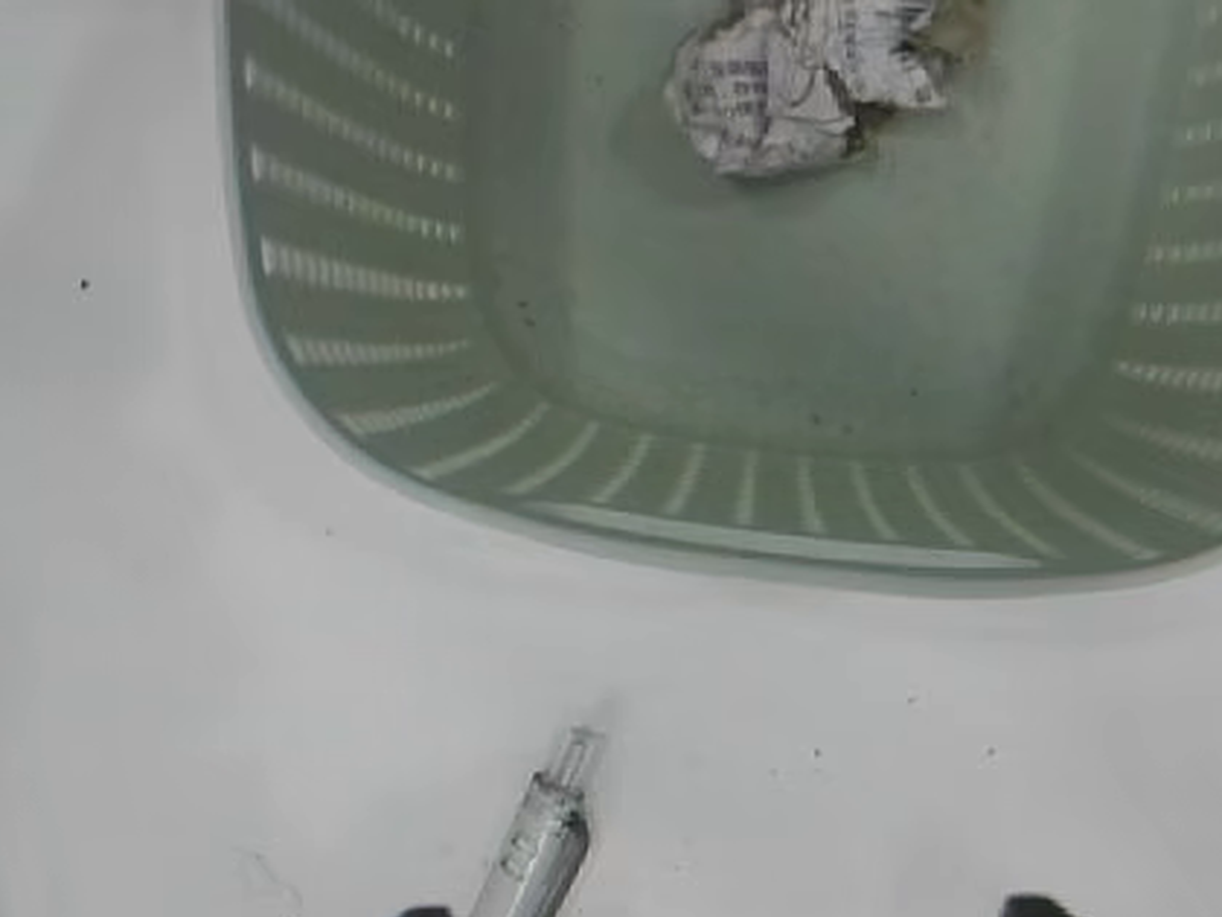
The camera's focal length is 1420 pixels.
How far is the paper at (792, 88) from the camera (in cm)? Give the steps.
Actual span ≈ 4.7 cm
Opposite edges: (667, 88), (941, 88)
Span in pixels = 941 − 667 = 274 px
Distance from the camera = focal length × actual span ÷ span in pixels = 1420 × 4.7 ÷ 274 = 24.4 cm
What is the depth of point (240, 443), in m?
0.275
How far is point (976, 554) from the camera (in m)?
0.190
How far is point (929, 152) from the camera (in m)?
0.260
